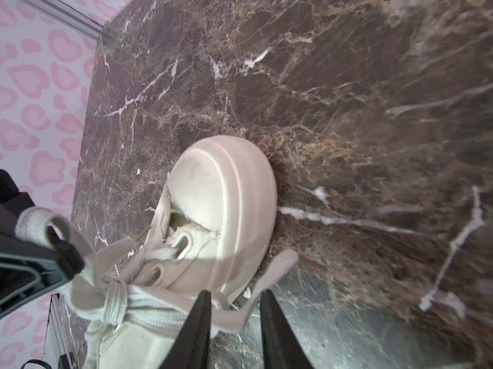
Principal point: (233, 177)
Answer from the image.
Operator: What are the coordinates, in centimetres, of the knot in a camera-centered frame with axes x forward, y right, z down?
Robot: 13.0, -7.4, 6.7
Operator: Tell me the x, y and z of the sneaker as seen from the camera, in centimetres, with x forward, y right, z down.
Robot: 12.7, -1.9, 3.8
